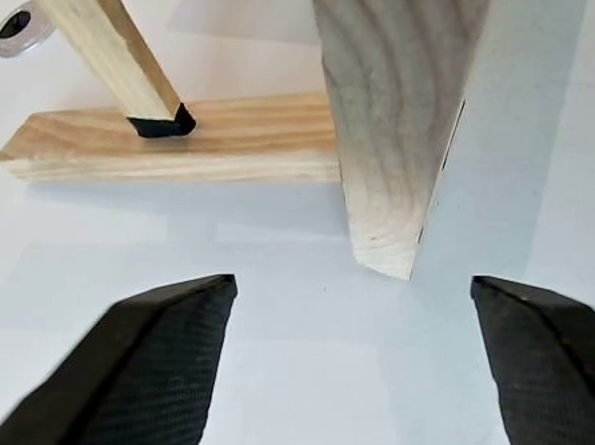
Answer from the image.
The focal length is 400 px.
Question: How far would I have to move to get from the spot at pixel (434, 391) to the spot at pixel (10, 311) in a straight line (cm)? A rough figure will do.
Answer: Approximately 21 centimeters

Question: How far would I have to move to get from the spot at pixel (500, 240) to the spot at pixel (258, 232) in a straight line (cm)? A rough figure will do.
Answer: Approximately 11 centimeters

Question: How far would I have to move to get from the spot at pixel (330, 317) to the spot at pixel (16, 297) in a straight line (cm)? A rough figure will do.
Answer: Approximately 16 centimeters

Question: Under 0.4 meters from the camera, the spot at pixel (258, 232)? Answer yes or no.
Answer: Yes

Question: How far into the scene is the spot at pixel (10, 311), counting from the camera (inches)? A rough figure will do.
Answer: Approximately 9 inches

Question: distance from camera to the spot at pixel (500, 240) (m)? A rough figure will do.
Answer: Approximately 0.16 meters

